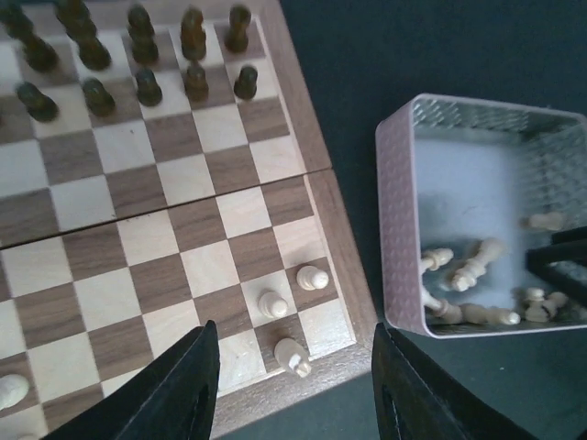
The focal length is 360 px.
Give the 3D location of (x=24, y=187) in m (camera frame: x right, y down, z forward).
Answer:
(-0.156, -0.020, 0.205)

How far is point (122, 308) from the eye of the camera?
0.21m

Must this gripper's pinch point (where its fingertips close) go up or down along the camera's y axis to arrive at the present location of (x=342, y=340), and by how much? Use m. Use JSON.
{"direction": "down", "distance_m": 0.047}

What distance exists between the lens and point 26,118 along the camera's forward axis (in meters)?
0.21

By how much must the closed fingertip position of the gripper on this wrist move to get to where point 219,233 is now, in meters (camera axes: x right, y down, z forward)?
(-0.049, -0.026, 0.135)

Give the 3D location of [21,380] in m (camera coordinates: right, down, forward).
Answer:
(-0.146, 0.085, 0.191)

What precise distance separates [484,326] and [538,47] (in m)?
0.29

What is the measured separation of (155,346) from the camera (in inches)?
8.38

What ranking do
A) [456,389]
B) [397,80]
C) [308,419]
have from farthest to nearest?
1. [397,80]
2. [308,419]
3. [456,389]

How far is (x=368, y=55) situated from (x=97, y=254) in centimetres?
26.0

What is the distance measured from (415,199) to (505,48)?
22.7 cm

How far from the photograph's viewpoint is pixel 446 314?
0.903ft

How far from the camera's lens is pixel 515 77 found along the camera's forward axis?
348mm

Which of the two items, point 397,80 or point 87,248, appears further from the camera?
point 397,80

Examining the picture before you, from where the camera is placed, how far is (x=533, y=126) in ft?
1.05

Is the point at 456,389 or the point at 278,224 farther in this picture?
the point at 278,224

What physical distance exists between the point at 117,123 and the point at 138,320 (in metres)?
0.12

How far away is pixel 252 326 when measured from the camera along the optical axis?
229 millimetres

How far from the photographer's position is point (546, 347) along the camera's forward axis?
0.32 m

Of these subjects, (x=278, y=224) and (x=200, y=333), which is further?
(x=278, y=224)

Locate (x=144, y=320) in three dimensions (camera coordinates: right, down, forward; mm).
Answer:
(-90, 58, 213)

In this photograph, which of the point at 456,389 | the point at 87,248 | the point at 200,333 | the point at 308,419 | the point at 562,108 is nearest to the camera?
the point at 456,389

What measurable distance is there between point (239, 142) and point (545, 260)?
0.22m

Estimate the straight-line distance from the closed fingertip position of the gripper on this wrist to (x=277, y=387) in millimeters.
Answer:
152

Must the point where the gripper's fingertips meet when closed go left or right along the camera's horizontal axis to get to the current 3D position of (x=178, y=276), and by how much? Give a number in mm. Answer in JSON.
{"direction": "left", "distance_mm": 72}

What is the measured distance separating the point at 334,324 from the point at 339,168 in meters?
0.12

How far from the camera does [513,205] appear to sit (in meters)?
0.32
